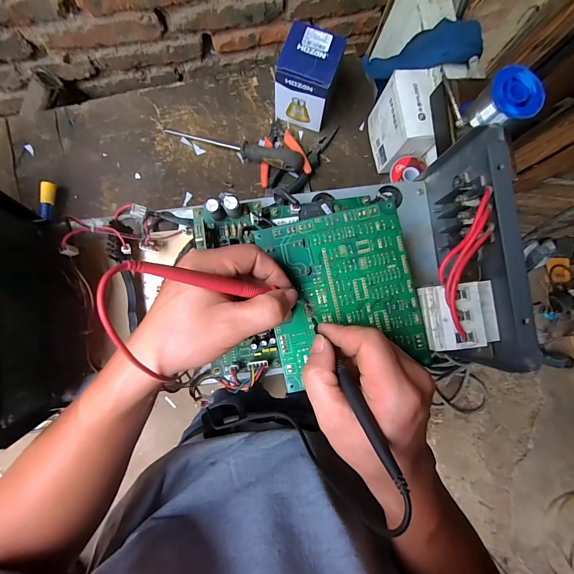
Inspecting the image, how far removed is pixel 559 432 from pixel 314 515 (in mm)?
1311

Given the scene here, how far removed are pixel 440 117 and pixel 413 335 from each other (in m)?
0.33

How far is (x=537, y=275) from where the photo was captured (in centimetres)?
116.2

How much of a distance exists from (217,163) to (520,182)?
74.8cm

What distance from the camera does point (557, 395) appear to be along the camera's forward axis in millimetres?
1148

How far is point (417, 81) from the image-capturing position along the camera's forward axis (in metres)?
0.44

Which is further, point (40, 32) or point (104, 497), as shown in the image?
point (40, 32)

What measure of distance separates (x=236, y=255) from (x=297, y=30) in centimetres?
39.1

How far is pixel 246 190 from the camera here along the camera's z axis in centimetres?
52.9

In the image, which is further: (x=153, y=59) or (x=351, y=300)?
(x=153, y=59)

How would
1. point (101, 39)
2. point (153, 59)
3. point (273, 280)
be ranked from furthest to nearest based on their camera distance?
point (153, 59)
point (101, 39)
point (273, 280)

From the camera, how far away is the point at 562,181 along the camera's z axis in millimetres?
740

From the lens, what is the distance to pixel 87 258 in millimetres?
322

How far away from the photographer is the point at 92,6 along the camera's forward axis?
1.673 ft

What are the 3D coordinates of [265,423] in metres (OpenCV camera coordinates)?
(-0.028, 0.182, 0.418)

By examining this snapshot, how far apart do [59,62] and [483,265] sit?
792 millimetres

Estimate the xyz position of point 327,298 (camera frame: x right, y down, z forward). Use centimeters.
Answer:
(3.5, 1.0, 27.0)

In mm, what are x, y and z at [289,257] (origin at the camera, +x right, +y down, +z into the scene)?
(2, -25, 270)

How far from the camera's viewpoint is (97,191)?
1.666ft

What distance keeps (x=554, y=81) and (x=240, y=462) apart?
2.818ft

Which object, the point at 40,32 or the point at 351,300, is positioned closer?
the point at 351,300

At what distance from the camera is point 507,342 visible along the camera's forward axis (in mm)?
273

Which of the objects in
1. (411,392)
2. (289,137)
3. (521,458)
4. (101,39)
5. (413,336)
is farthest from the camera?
(521,458)
